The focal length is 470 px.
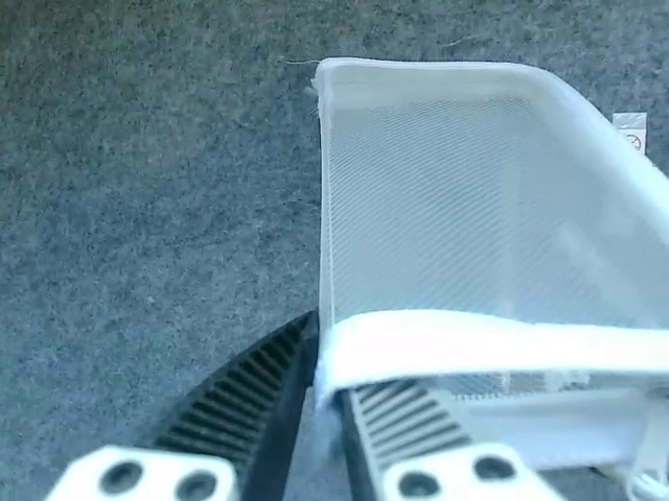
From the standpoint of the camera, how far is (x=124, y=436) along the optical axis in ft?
1.062

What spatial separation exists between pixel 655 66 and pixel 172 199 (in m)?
0.286

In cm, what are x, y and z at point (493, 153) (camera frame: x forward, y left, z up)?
(24.2, -8.1, 5.0)

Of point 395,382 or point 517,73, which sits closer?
point 395,382

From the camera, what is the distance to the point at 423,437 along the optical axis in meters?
0.082

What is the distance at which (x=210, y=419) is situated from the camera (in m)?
0.089

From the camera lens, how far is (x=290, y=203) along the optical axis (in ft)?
0.955

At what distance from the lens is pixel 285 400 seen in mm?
102

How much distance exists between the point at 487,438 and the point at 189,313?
26.0cm

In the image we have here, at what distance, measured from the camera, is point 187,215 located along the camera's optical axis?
12.15 inches

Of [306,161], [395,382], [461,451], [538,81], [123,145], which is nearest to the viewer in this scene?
[461,451]

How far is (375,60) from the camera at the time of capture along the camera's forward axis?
0.900ft

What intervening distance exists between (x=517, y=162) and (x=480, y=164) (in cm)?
2.1

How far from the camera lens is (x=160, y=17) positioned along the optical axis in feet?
1.020

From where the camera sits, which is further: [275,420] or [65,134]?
[65,134]

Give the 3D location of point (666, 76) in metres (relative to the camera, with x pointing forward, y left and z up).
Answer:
(0.240, -0.169, 0.089)

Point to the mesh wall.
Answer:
[470,208]

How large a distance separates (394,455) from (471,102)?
0.216 m
